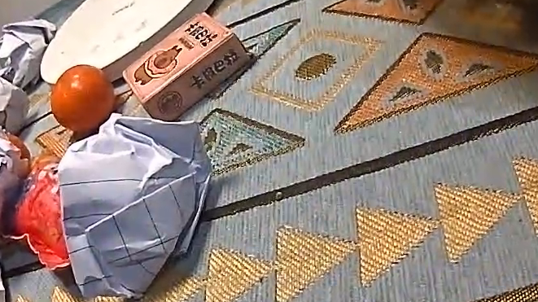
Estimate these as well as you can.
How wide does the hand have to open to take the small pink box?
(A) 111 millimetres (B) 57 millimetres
B
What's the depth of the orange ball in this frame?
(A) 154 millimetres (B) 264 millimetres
B
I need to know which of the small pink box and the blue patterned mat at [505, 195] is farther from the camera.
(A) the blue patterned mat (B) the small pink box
B
